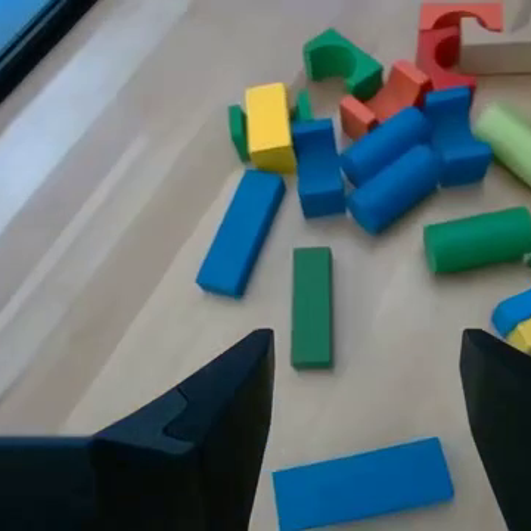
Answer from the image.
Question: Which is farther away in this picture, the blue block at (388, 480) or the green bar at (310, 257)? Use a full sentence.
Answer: Looking at the blue block at (388, 480) and the green bar at (310, 257), the one further back is the green bar.

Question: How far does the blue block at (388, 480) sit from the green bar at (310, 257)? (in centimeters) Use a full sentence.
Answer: Measured point to point, the green bar at (310, 257) and the blue block at (388, 480) are 13.6 cm apart.

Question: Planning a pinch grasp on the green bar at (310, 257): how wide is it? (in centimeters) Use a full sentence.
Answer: Measured across, the green bar at (310, 257) comes to 2.3 cm.

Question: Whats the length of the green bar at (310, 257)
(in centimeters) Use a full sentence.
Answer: Tip to tip, the green bar at (310, 257) measures about 7.5 cm.

